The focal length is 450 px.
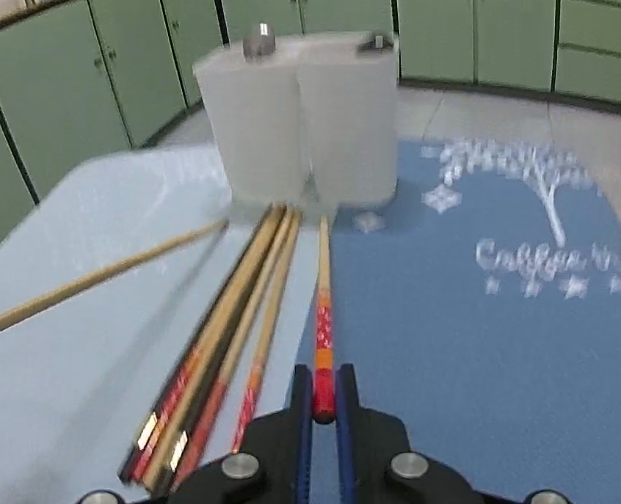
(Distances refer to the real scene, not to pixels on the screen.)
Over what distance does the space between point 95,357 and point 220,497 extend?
0.240 meters

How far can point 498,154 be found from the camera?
15.45 inches

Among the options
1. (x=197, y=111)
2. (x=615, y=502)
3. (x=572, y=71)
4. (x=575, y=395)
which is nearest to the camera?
(x=615, y=502)

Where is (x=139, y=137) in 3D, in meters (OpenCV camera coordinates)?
(-0.734, -0.494, 1.791)

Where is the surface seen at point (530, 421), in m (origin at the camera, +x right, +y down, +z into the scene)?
(0.108, 0.083, 0.191)

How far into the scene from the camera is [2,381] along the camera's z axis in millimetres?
255

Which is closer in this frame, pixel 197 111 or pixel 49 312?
pixel 49 312

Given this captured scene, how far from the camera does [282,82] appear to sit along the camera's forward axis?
300 millimetres

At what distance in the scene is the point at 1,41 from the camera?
1110mm

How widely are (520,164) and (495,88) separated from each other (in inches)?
69.83

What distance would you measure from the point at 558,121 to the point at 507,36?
1.448ft

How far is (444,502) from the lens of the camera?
5.9 cm

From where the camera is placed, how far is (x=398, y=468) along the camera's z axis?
2.73 inches

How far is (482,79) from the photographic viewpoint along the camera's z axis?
1.867 metres

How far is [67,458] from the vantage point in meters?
0.206

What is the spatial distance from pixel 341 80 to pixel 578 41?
6.130ft

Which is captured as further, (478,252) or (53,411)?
(478,252)
